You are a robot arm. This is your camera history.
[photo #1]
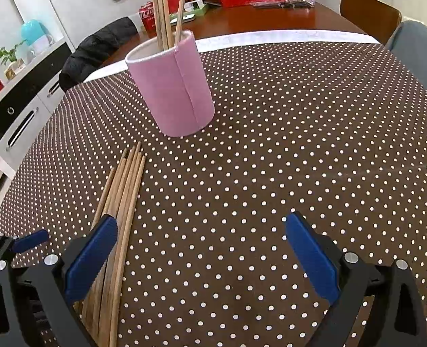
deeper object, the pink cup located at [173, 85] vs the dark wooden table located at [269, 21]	the dark wooden table
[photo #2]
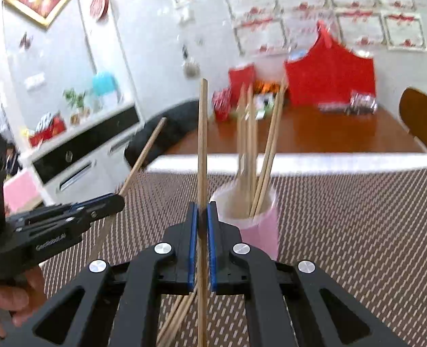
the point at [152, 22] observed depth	39.9 inches
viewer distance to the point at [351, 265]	8.5 inches
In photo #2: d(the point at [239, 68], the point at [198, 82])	12.0 inches
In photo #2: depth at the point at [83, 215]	5.7 inches
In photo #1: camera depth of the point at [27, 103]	30.3 inches
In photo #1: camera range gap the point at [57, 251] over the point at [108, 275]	1.0 inches
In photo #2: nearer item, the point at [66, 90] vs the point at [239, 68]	the point at [239, 68]
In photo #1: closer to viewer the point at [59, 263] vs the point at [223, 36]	the point at [59, 263]
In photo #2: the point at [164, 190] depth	19.5 inches
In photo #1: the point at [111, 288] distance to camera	6.2 inches
